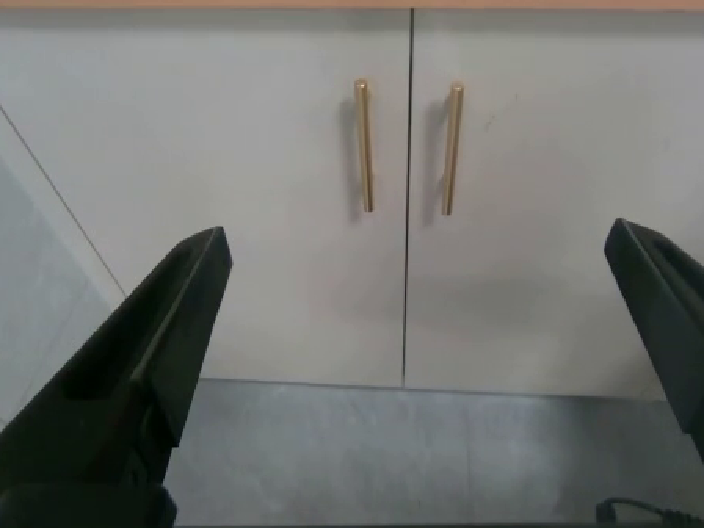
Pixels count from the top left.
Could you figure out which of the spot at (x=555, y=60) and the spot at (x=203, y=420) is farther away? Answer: The spot at (x=203, y=420).
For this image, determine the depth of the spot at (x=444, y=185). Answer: 485 mm.
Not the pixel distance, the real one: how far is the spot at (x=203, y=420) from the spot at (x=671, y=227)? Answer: 805 mm.
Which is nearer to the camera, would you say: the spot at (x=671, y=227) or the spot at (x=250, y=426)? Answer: The spot at (x=671, y=227).
